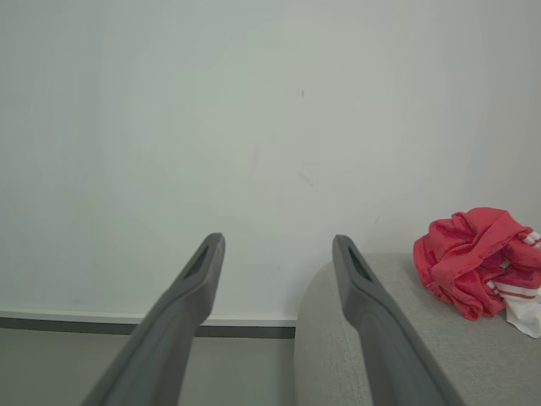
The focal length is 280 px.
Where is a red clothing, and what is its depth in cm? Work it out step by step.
Pixel: (495, 244)
Edge pixels: (428, 289), (531, 229)
Span in the image = √((531 - 428)² + (289 - 229)²) = 119 px
Real span ≈ 12.9 cm
Depth = focal length · real span / span in the image = 280 · 12.9 / 119 = 30.4 cm
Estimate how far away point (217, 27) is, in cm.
45.1
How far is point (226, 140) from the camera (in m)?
0.524
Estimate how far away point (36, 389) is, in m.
0.557
